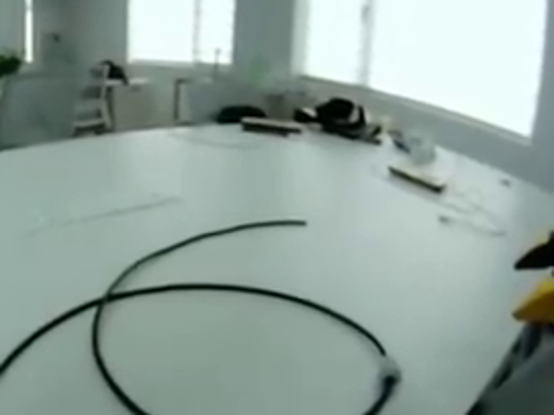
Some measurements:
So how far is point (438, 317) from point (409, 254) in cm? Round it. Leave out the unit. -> 19
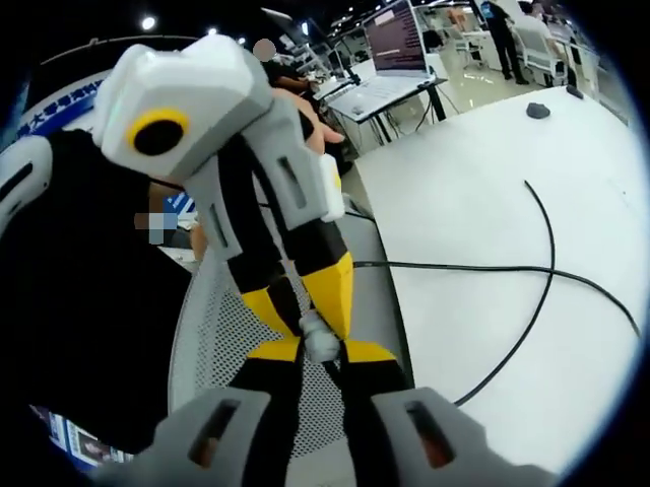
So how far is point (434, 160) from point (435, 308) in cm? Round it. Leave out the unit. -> 34
